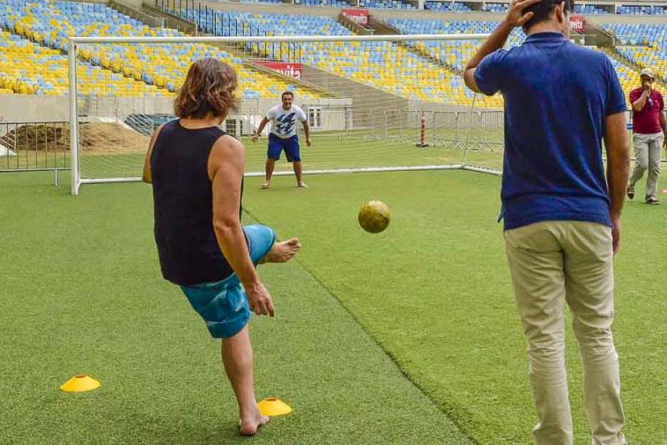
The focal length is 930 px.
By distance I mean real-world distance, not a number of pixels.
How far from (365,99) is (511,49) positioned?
26.6 meters

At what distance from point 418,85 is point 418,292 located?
26.4 m

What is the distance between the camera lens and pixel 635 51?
49.8m

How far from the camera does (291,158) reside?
54.0ft

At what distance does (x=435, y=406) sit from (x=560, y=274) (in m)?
1.27

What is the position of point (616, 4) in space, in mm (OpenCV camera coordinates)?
(16966, -13064, 55479)

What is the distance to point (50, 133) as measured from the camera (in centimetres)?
2475

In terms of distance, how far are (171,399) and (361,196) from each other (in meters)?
10.0

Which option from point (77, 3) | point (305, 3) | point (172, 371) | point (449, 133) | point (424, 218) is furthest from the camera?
point (305, 3)

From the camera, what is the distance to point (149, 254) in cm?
940

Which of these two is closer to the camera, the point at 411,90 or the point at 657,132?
the point at 657,132

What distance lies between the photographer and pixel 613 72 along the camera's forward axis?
3.56 m

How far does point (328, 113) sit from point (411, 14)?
963 inches

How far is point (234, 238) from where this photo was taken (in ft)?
13.2

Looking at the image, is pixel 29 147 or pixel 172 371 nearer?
pixel 172 371

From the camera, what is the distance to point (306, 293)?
24.2 ft

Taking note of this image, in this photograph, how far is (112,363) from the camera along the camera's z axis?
5532mm

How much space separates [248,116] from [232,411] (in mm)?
22472

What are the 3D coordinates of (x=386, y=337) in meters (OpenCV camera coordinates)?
(0.34, 0.74, 5.95)

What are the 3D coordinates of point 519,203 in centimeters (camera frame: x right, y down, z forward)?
(73, -8, 365)

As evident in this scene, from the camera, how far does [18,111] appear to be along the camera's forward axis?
2723cm

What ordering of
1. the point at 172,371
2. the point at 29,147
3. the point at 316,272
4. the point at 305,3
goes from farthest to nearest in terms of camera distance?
1. the point at 305,3
2. the point at 29,147
3. the point at 316,272
4. the point at 172,371

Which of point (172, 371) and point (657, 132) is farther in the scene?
point (657, 132)
